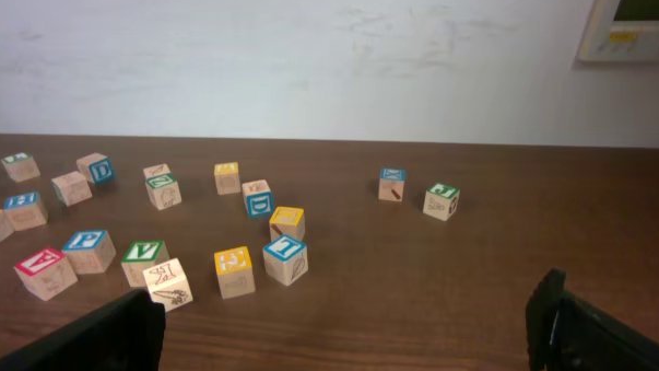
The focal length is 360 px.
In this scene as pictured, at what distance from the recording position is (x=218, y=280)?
0.34m

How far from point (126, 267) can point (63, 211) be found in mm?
199

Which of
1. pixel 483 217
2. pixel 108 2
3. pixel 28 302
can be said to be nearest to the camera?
pixel 28 302

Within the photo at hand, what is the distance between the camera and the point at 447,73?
1.836 ft

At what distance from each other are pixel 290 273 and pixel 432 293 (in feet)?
0.43

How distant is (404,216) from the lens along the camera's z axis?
1.403 feet

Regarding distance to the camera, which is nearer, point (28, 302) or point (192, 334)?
point (192, 334)

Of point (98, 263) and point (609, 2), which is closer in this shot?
point (98, 263)

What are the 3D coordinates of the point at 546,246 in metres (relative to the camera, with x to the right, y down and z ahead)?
(0.232, 0.065, 0.377)

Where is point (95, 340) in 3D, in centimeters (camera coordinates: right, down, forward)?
(-4.6, 3.0, 6.9)

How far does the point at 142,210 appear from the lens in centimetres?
44.4

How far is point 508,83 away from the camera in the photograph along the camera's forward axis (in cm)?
56.1

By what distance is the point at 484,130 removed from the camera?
0.60 m

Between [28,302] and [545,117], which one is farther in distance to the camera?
[545,117]

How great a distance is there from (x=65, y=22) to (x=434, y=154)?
2.077ft

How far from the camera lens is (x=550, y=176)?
0.51 m

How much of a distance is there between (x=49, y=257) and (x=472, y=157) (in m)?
0.56

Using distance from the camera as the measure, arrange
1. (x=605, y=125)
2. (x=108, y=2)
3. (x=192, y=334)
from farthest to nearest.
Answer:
(x=605, y=125)
(x=108, y=2)
(x=192, y=334)

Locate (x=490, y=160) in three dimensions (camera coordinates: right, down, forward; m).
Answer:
(0.253, -0.040, 0.558)

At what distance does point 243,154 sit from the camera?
585mm

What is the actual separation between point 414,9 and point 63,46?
571 millimetres

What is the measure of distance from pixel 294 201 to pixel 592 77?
499mm

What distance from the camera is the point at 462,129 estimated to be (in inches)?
23.83
